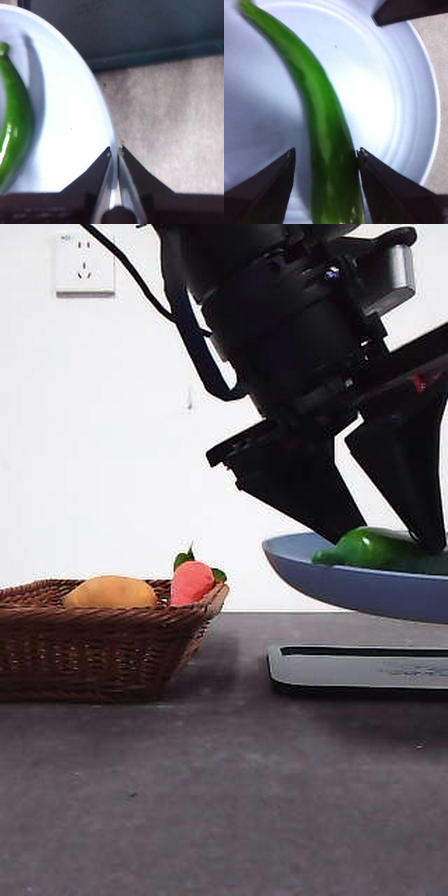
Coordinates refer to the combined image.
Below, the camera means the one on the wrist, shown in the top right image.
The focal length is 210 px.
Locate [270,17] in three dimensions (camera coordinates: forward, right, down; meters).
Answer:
(0.217, -0.068, -0.098)

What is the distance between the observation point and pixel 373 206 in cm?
10.6

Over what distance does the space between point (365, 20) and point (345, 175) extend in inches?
5.99

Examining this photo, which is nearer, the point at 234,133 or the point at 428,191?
the point at 428,191

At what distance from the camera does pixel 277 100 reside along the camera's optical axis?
0.212m

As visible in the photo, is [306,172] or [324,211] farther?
[306,172]

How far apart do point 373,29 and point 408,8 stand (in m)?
0.062

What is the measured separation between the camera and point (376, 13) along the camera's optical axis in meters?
0.177

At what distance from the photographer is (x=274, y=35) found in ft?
0.714

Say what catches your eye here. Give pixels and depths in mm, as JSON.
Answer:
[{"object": "pepper", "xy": [320, 117], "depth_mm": 193}]

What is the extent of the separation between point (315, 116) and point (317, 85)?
0.033 metres

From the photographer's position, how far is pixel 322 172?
162 millimetres

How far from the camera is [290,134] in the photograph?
8.27 inches

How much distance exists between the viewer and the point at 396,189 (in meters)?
0.084

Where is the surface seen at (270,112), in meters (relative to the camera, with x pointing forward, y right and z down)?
(0.208, -0.065, 0.000)

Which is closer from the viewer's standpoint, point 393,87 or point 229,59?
point 229,59

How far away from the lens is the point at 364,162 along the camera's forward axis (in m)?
0.116

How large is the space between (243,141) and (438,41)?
28.0 cm
